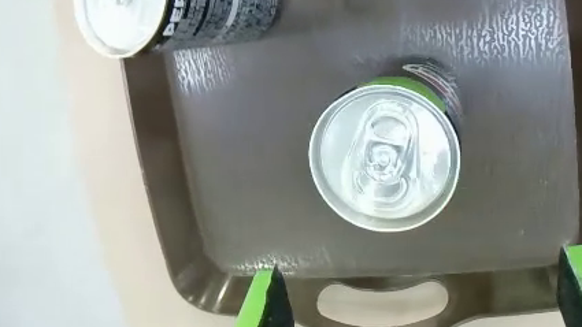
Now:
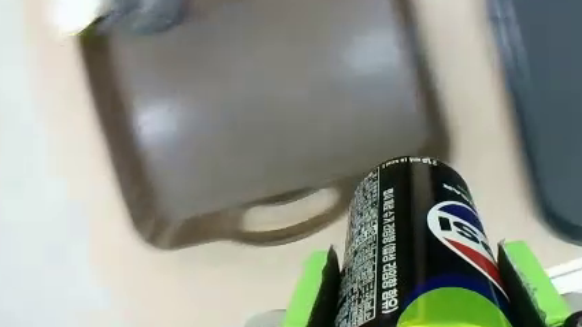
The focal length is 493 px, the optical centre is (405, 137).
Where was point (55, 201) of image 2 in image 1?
[74, 211]
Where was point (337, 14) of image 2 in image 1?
[500, 70]
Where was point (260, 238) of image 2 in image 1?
out of view
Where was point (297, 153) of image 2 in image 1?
[406, 235]
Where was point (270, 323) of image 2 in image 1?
on the gripper
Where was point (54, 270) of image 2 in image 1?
[64, 282]
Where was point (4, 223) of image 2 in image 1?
[10, 215]
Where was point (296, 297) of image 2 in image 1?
on the gripper
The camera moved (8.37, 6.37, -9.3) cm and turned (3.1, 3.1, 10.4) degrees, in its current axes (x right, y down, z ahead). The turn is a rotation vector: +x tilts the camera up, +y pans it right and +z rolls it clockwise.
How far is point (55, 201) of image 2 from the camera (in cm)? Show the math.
Match in image 1: (74, 211)
Lens distortion: too large to triangulate
Depth: about 41.6 cm
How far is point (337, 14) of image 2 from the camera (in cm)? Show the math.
Match in image 1: (500, 70)
Lens distortion: small
With the camera's turn undone = (500, 70) rotated by (-3.1, -3.1, -10.4) degrees = (461, 84)
Disparity in x = 461 - 337 = 124 px
Pixels from centre = 461 - 405 = 56 px
Depth = (focal length * move right - pixels from centre * move ahead) / disparity = (493 * 8.37 - 56 * (-9.3)) / 124 = (4126.41 - (-520.8)) / 124 = 4647.21 / 124 = 37.5 cm
